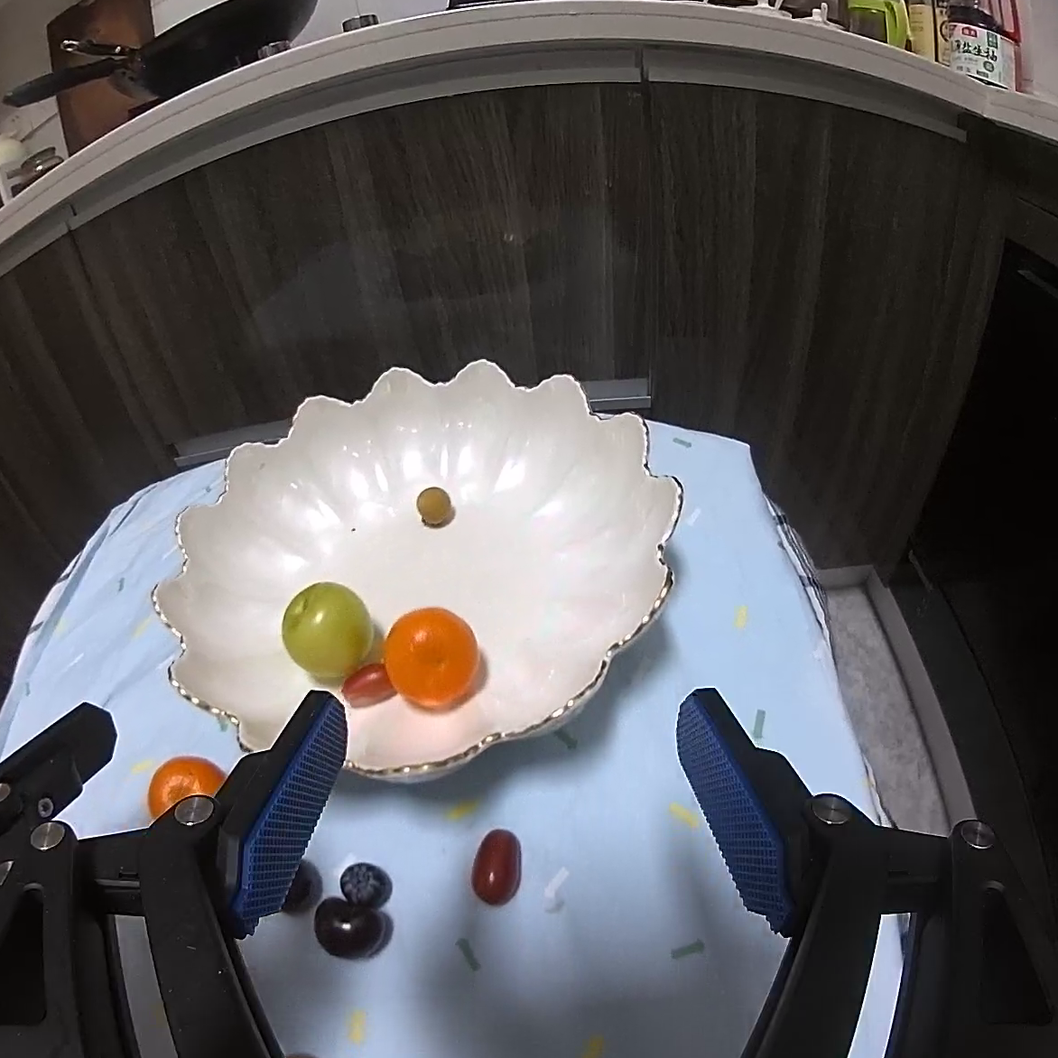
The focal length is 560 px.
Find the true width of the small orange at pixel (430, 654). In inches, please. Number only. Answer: 1.8
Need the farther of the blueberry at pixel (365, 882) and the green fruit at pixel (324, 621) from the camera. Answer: green fruit
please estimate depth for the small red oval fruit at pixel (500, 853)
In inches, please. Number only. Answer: 8.1
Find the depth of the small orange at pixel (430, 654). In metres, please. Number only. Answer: 0.251
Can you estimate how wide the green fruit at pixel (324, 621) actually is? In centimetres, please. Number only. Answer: 4.8
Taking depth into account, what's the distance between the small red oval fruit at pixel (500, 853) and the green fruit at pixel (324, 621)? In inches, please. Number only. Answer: 5.4
